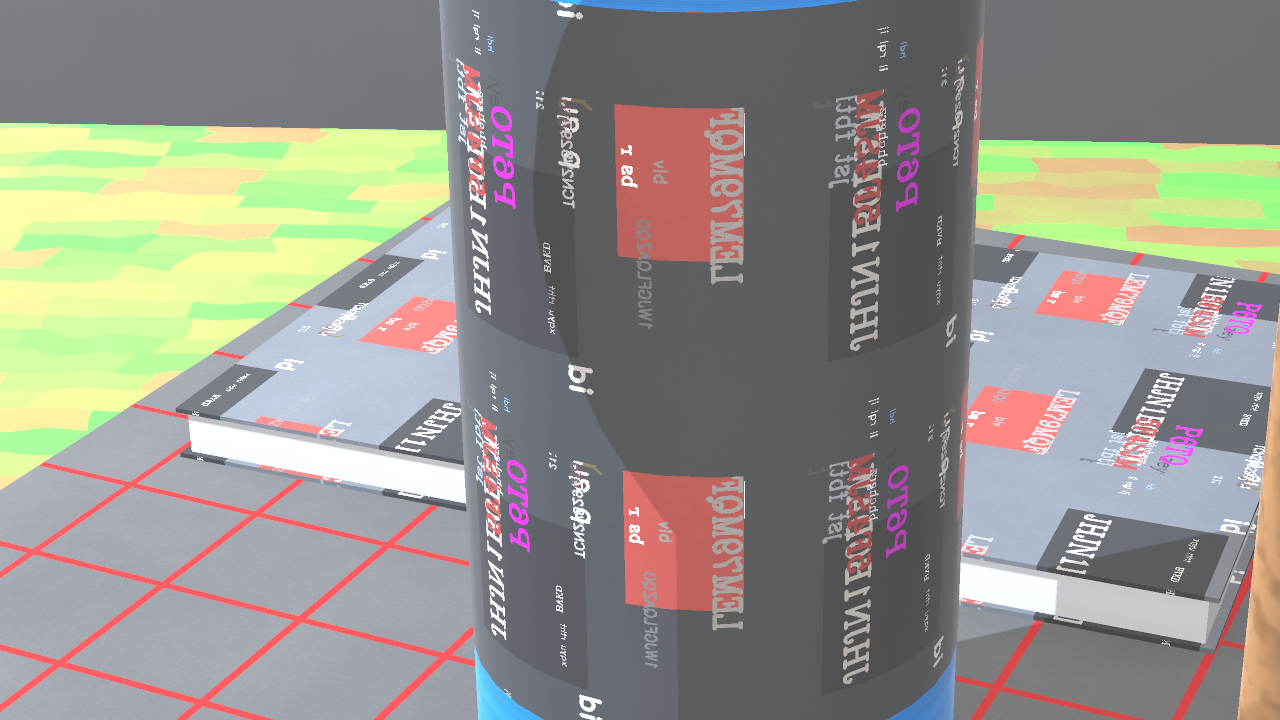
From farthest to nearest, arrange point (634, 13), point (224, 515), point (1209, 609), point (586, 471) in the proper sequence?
point (224, 515), point (1209, 609), point (586, 471), point (634, 13)

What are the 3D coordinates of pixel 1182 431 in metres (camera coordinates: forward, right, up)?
(0.500, 0.113, -0.015)

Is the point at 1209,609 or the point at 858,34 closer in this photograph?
the point at 858,34

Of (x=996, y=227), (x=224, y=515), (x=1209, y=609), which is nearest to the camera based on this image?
(x=1209, y=609)

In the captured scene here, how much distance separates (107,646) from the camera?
0.452m

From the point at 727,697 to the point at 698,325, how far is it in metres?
0.058

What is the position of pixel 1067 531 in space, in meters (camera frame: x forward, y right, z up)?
(0.461, 0.082, -0.033)

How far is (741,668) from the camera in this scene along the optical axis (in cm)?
33.8

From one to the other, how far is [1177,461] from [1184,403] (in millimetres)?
28

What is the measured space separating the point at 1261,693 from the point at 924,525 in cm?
6.5

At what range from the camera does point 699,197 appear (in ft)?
1.013

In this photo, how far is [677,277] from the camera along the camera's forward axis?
0.314 m

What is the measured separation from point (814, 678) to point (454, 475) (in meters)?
0.169

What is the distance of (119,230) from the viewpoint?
0.650 meters

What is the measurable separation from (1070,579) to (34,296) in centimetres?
28.9

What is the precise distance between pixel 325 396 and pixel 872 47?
0.794 ft

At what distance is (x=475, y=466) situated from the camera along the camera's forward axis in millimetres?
352

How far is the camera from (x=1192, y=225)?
2.097ft

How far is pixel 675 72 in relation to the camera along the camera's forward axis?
0.302 metres

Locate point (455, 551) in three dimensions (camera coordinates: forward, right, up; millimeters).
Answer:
(483, -37, -38)

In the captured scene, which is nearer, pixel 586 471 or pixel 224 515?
pixel 586 471

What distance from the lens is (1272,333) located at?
1.784 feet

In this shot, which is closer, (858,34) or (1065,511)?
(858,34)
